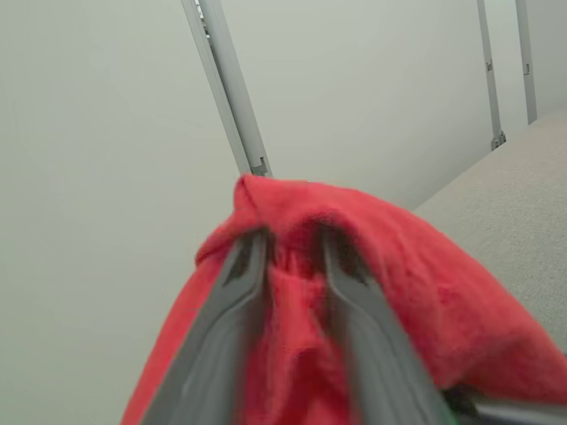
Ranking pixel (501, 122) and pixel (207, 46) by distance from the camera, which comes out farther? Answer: Of pixel (501, 122) and pixel (207, 46), the more distant from the viewpoint is pixel (501, 122).
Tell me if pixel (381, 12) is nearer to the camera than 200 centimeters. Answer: Yes.
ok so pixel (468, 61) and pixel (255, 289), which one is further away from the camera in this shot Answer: Of the two, pixel (468, 61) and pixel (255, 289), the farther is pixel (468, 61).
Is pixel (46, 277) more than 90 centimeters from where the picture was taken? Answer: No.
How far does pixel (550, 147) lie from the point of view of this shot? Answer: Pixel (550, 147) lies at roughly 73.0 centimeters from the camera.
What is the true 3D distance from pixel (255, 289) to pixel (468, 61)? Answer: Pixel (255, 289) and pixel (468, 61) are 141.8 centimeters apart.
